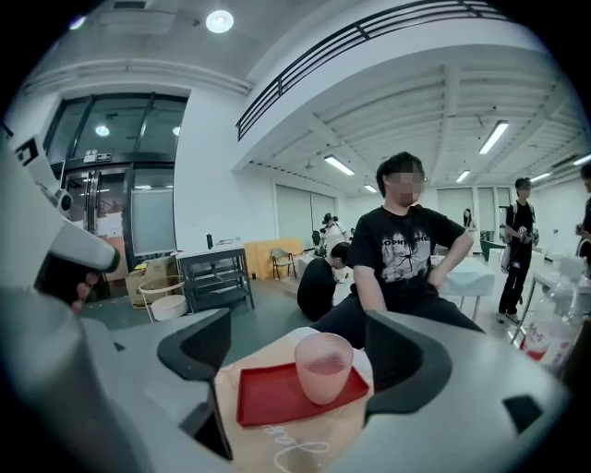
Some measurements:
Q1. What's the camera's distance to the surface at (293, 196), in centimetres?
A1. 409.9 cm

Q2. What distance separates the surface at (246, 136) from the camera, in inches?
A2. 83.9 in

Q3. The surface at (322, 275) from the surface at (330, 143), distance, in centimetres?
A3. 234.8 cm

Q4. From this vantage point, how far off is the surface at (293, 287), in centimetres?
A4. 250.0 cm

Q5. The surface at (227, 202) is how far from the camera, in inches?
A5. 107.2 in

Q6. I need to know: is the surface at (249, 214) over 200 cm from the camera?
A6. Yes

